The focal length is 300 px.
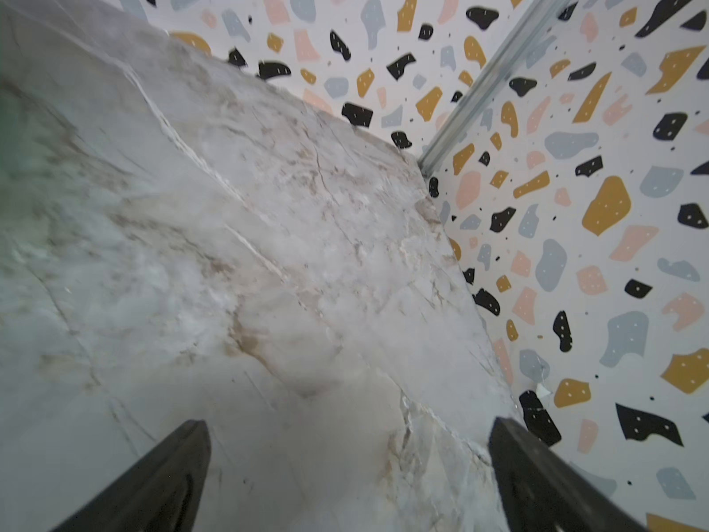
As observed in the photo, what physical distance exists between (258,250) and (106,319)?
11.0 cm

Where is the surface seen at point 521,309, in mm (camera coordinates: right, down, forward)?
(221, 54, 397)

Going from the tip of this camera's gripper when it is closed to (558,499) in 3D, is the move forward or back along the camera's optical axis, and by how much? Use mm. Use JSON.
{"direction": "back", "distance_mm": 28}

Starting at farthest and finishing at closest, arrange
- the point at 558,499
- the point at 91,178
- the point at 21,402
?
the point at 91,178 > the point at 21,402 > the point at 558,499

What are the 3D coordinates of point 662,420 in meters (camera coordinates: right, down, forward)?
(0.277, 0.130, 0.270)

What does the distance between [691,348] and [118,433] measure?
1.405 feet

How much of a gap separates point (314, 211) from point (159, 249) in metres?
0.15

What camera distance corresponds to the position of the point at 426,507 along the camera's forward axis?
20.2 centimetres

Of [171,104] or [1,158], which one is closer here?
[1,158]

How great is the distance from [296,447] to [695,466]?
1.072 feet

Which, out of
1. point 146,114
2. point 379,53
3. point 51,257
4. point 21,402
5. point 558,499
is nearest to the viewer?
point 558,499

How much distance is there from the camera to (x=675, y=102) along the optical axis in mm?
298

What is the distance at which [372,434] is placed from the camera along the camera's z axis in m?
0.21

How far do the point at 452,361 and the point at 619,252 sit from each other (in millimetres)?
212

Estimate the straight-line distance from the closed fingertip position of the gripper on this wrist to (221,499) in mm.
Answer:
108

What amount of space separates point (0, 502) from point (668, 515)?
1.444ft

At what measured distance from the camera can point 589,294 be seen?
1.098ft

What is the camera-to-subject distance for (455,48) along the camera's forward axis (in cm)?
45.8

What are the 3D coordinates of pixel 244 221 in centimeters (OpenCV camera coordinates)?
(-9.6, -3.6, 26.1)

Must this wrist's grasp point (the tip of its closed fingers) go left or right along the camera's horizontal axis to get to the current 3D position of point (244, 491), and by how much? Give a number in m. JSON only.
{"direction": "left", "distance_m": 0.058}

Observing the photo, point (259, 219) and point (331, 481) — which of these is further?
point (259, 219)

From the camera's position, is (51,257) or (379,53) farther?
(379,53)

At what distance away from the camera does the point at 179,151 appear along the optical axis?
10.49 inches

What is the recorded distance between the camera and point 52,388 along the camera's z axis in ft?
0.47

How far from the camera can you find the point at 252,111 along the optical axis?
14.32 inches

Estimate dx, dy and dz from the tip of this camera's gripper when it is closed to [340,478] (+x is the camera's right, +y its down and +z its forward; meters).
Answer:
(-0.009, 0.073, 0.090)

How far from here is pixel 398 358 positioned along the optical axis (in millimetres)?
262
